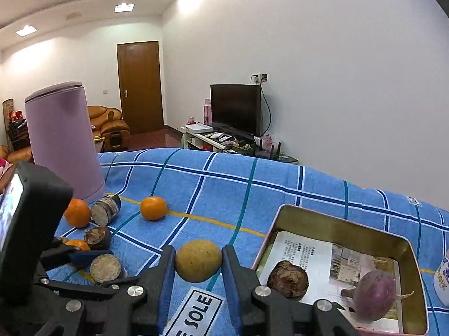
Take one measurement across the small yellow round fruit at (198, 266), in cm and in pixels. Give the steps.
Real size ≈ 2.5 cm
Edge pixels: (198, 239), (198, 282)
Apparent size = 282 − 239 = 43 px
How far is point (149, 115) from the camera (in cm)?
422.6
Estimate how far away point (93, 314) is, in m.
0.06
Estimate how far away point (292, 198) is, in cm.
28.4
